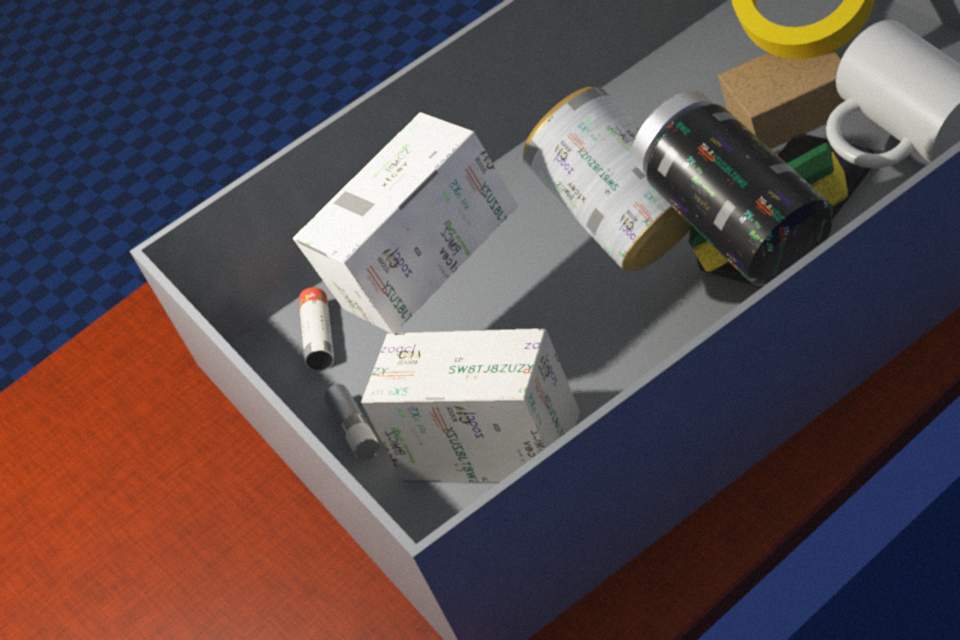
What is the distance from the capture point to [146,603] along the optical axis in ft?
4.13

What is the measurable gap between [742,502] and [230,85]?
1922mm

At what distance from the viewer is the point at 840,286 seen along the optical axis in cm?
114.4

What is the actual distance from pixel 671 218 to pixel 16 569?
0.52 metres

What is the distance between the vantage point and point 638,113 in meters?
1.46

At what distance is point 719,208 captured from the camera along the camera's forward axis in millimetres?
1148

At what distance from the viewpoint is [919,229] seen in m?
1.16

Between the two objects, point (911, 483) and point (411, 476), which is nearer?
point (911, 483)

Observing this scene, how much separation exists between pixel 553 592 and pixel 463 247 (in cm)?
25.2

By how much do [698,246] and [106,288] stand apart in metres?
1.57

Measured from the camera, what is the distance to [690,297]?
129.9cm

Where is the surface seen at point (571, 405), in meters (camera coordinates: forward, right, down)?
(1.239, 0.060, 0.056)

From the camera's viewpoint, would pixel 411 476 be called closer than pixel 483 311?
Yes

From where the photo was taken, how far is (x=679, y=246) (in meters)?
1.34

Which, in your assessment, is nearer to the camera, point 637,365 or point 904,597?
point 904,597

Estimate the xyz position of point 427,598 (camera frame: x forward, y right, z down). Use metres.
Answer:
(1.106, -0.031, 0.164)

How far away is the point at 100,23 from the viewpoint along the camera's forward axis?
320.1 centimetres
